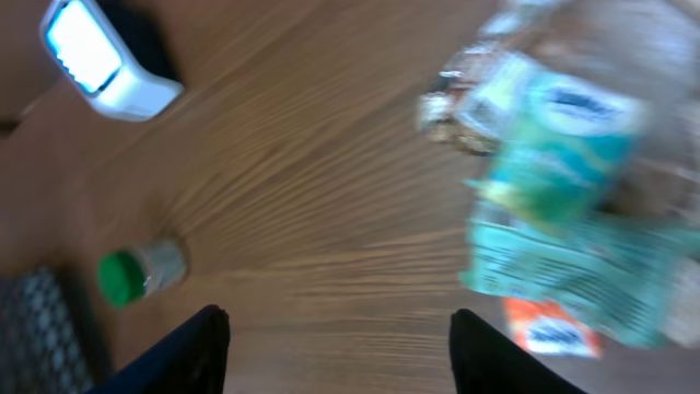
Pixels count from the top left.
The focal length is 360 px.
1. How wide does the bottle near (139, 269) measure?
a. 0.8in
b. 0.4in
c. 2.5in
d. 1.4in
c
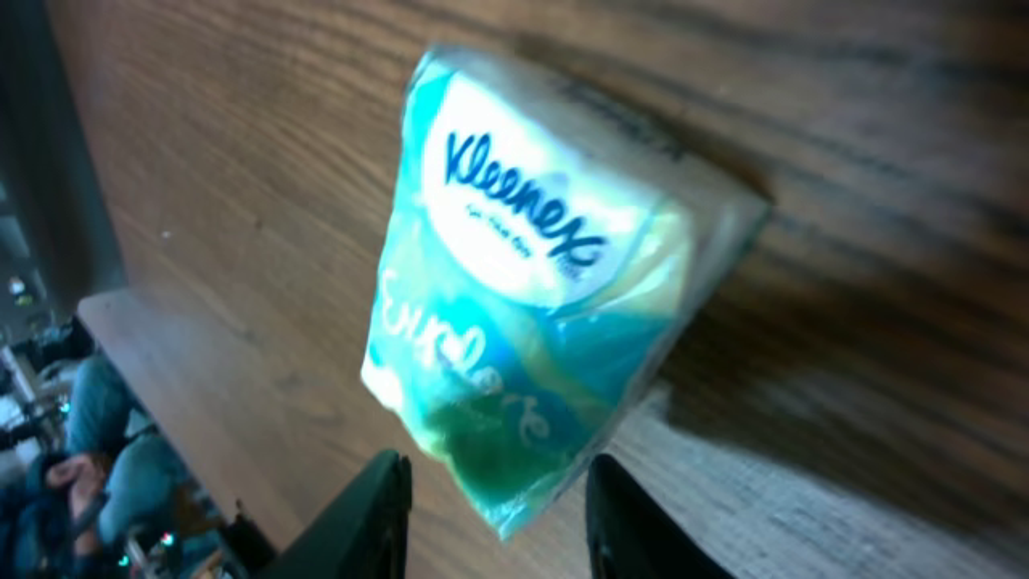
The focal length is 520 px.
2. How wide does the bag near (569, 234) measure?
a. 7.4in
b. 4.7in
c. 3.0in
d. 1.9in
d
